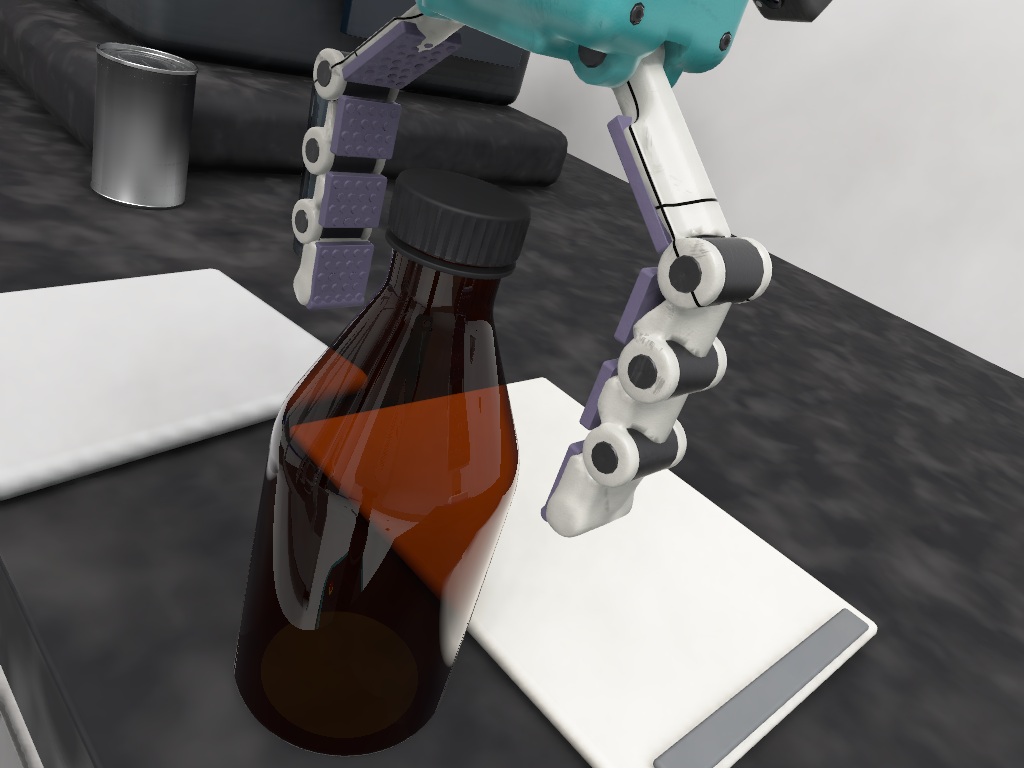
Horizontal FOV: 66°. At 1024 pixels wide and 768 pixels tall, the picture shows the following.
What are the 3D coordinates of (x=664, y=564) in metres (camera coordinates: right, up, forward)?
(0.078, -0.092, 0.405)

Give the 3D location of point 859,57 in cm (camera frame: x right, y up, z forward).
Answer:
(47.1, 44.3, 107.8)

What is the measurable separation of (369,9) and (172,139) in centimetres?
29.4

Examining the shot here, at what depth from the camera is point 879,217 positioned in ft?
3.572

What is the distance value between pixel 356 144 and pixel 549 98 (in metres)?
1.300

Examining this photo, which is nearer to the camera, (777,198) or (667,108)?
(667,108)

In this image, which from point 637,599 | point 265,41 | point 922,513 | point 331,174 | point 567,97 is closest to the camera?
point 331,174

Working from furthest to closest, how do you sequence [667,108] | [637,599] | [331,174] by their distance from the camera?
[637,599], [331,174], [667,108]

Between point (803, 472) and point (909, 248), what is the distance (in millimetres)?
653

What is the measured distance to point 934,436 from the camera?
2.262 ft

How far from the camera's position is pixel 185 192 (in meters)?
0.693

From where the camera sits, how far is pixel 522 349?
0.605 meters

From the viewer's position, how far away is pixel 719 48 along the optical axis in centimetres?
18.3

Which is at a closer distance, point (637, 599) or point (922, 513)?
point (637, 599)

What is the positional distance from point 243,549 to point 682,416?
1.123 feet

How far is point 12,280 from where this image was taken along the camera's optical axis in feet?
1.585

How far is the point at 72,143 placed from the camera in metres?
0.720

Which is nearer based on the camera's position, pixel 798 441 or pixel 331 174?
pixel 331 174

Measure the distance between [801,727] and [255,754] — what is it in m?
0.227

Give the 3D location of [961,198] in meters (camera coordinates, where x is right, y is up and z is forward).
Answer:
(0.574, 0.237, 1.016)

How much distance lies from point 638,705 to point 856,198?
977mm

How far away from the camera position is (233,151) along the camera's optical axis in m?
0.743

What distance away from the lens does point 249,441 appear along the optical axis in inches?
16.16
